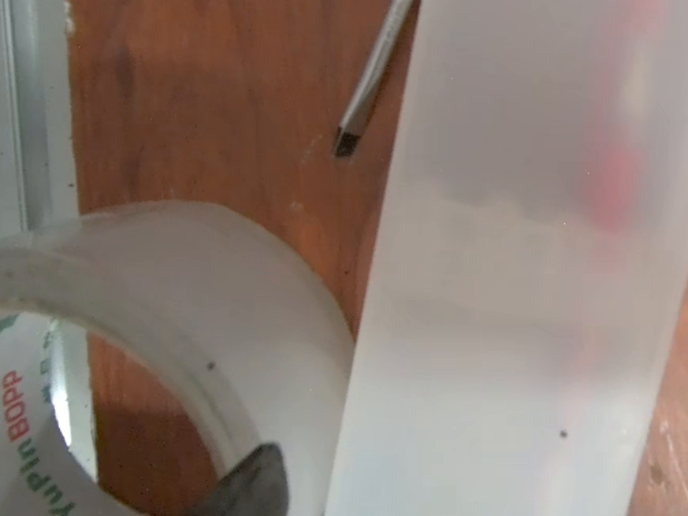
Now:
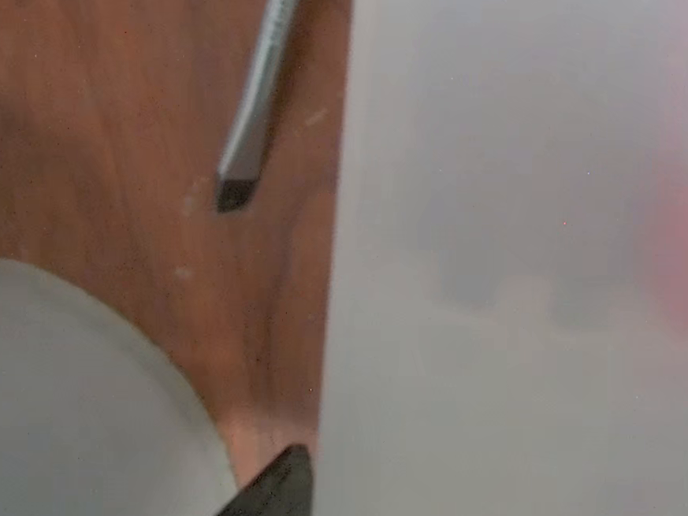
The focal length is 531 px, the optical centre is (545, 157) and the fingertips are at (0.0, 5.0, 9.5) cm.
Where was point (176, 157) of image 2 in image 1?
[301, 121]
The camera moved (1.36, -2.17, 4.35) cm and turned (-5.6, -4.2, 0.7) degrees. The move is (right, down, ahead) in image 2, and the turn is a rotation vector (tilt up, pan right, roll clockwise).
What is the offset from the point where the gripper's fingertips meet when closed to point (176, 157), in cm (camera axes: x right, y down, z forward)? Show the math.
In image 1: (301, 121)
Lens distortion: small
Without the rotation = (301, 121) rotated by (5.6, 4.2, -0.7) degrees = (344, 73)
Shift in x = 344 - 176 = 168 px
Pixels from centre = 344 - 545 = -201 px
Depth = (focal length × move right - pixels from centre × move ahead) / shift = (531 × 1.36 - (-201) × 4.35) / 168 = (722.16 - (-874.35)) / 168 = 1596.51 / 168 = 9.5 cm
Right of the camera = (x - centre x) × depth / focal length = (176 - 545) × 9.5 / 531 = -6.6 cm
Down from the camera = (y - centre y) × depth / focal length = (157 - 157) × 9.5 / 531 = 0.0 cm
From the fingertips = (right, down, depth) - fingertips = (-6.6, 0.0, 9.5) - (0.0, 5.0, 9.5) = (-6.6, -5.0, 0.0) cm
Would the fingertips close on that exact spot? no
